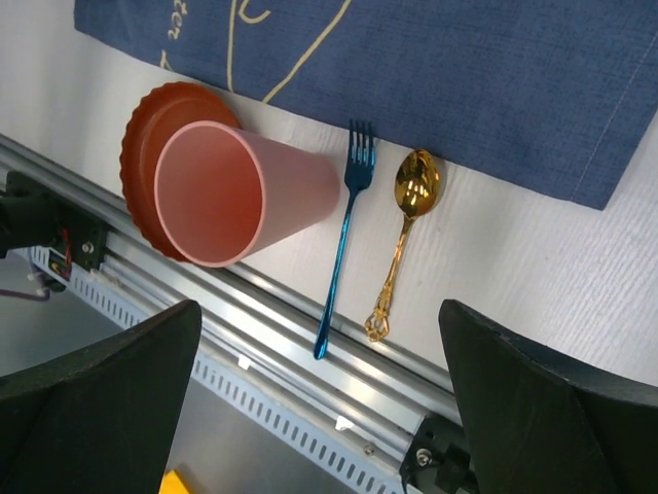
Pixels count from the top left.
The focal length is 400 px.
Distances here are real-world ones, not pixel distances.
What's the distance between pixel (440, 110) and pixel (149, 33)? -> about 30 cm
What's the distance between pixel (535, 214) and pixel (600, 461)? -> about 24 cm
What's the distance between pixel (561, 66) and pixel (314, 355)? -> about 29 cm
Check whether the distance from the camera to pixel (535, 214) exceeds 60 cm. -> no
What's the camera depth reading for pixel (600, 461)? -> about 6 cm
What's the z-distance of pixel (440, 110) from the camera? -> about 29 cm
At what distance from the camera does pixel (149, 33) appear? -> about 40 cm
